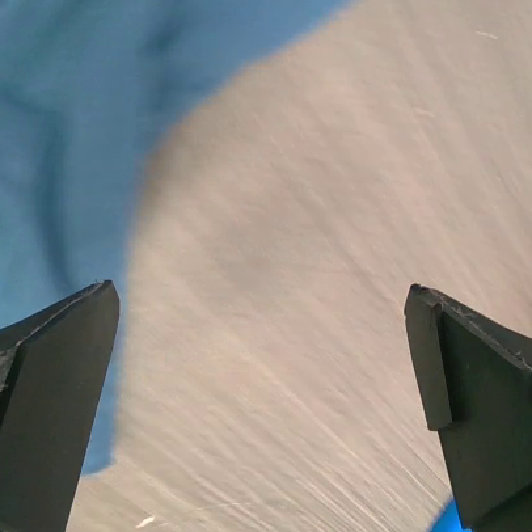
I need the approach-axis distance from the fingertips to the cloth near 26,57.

9.9 cm

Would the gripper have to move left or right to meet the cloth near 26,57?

Left

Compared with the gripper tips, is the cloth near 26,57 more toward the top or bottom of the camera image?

Top

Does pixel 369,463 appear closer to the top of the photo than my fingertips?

No

